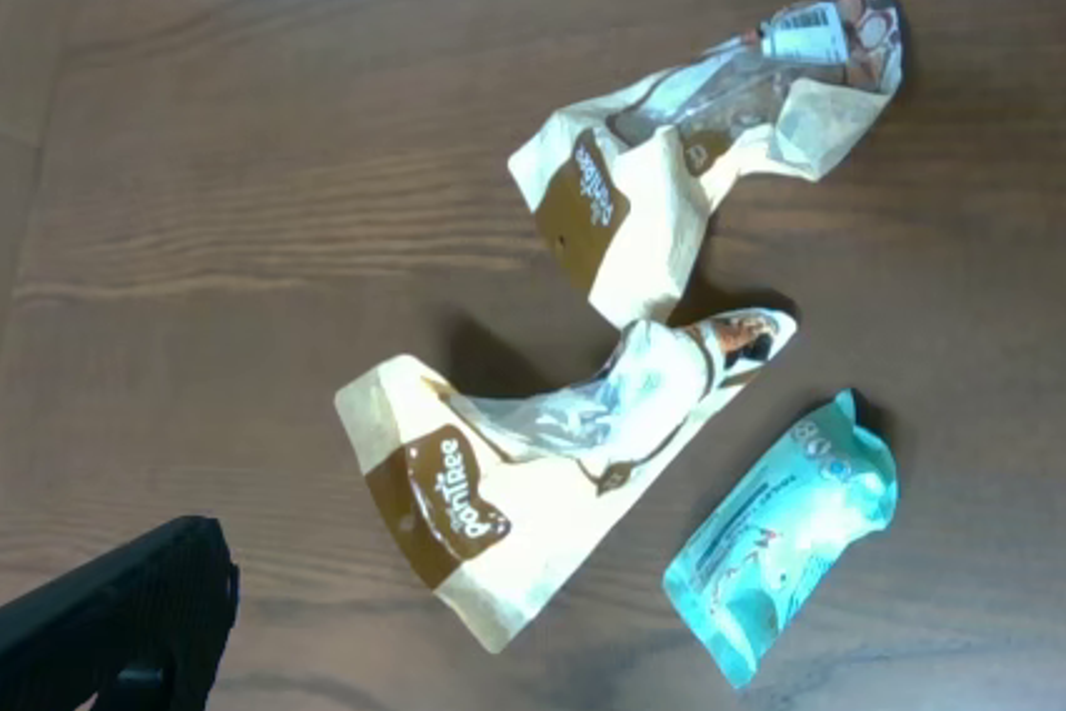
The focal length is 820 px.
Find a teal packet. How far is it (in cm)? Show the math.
Location: (814, 499)
Opposite edges: (697, 634), (875, 433)
Span in the image = √((875 - 697)² + (634 - 433)²) = 268 px
True span ≈ 11.5 cm
Distance from the camera = focal length · true span / span in the image = 820 · 11.5 / 268 = 35.2 cm
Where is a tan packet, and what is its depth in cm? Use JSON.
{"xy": [629, 166], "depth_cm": 38.9}
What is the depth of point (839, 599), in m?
0.365
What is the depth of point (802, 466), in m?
0.343
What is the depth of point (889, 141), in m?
0.405
